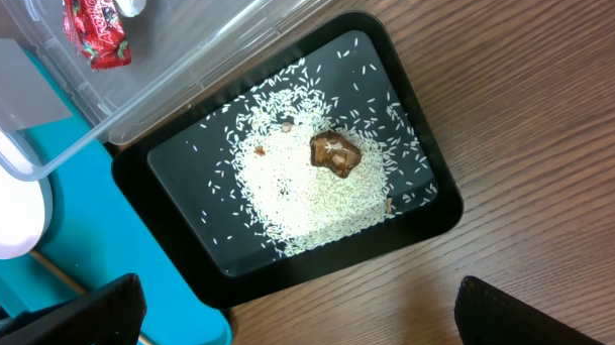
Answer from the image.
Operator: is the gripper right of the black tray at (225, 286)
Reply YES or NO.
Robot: YES
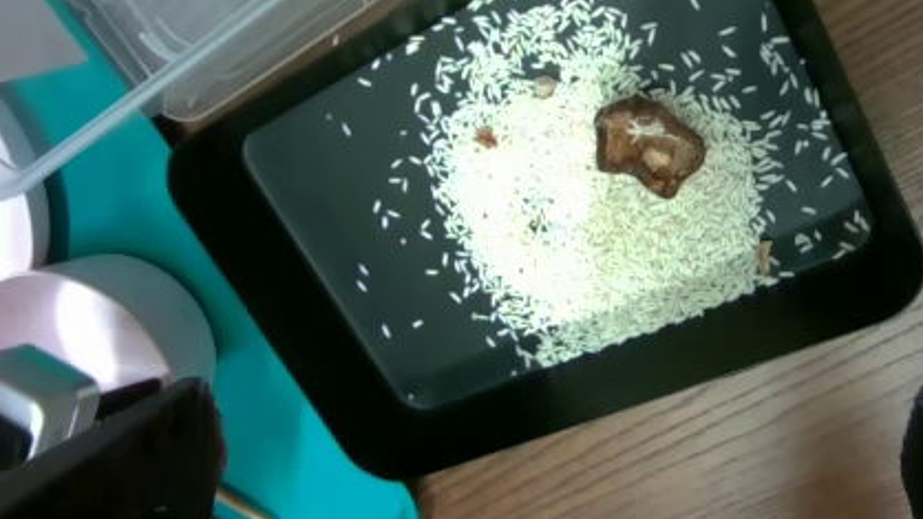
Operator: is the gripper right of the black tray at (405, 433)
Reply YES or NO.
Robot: YES
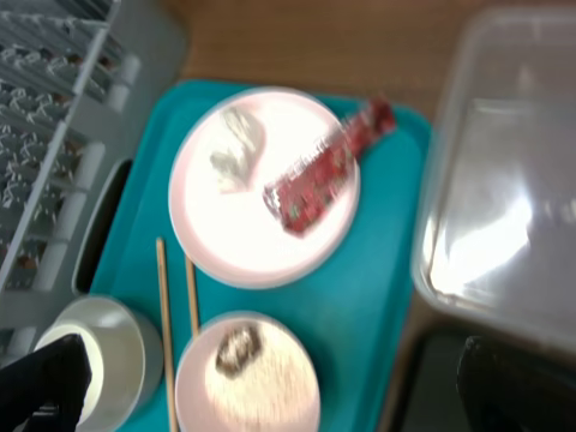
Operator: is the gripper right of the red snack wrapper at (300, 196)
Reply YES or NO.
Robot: NO
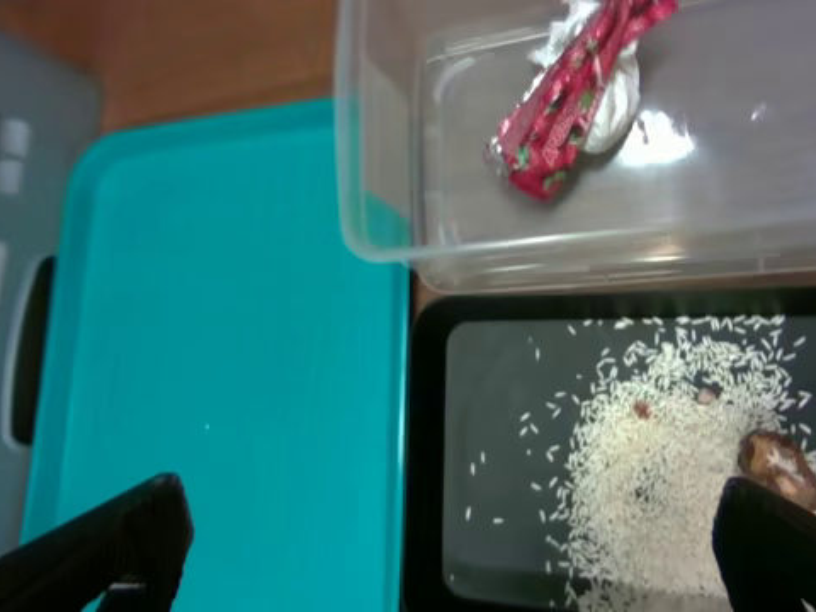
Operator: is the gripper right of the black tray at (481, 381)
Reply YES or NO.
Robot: NO
